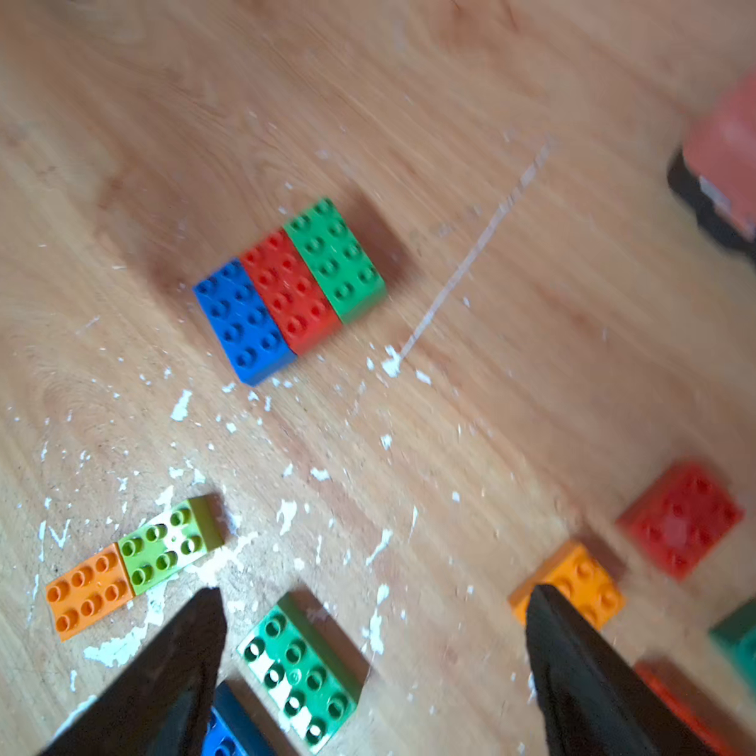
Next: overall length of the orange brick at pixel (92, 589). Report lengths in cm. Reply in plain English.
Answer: Along its longest axis, the orange brick at pixel (92, 589) measures 4.8 centimeters.
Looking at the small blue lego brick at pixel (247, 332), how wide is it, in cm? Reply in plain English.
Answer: In reality, the small blue lego brick at pixel (247, 332) is 3.1 centimeters wide.
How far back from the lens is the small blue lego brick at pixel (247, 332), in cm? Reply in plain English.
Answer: The small blue lego brick at pixel (247, 332) appears at a camera distance of 24.0 centimeters.
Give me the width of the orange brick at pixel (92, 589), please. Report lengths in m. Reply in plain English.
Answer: To fit around the orange brick at pixel (92, 589), the fingers should spread 0.031 meters.
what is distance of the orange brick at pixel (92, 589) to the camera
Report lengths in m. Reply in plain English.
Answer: The camera sees the orange brick at pixel (92, 589) at a depth of 0.246 meters.
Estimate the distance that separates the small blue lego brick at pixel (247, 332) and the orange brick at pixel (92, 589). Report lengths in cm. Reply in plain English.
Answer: The small blue lego brick at pixel (247, 332) and the orange brick at pixel (92, 589) are 16.6 centimeters apart.
